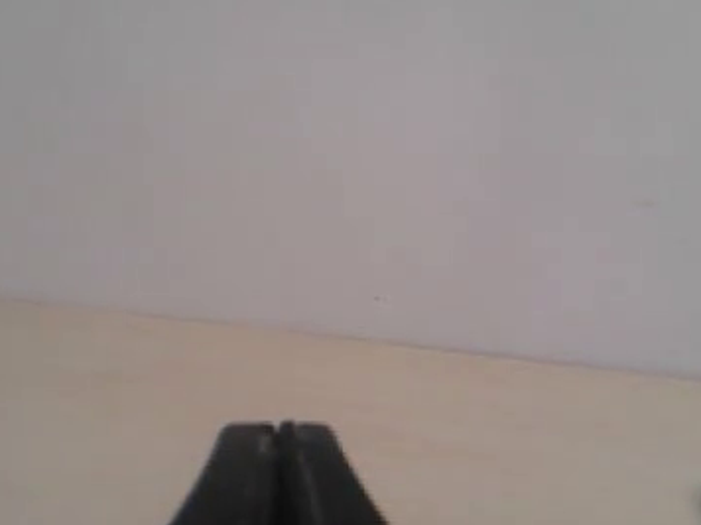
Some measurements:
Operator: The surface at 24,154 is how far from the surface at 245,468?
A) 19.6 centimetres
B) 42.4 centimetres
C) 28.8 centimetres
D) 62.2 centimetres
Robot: D
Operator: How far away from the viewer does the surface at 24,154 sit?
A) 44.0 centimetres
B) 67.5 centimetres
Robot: B
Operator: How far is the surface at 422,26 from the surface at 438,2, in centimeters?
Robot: 1.7 centimetres
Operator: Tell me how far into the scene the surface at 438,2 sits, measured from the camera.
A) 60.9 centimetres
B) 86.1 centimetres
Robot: A
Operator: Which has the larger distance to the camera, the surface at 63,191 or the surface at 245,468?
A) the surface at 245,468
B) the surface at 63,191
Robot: B
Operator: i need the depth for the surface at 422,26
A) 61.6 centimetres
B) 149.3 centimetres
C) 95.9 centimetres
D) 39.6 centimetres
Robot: A
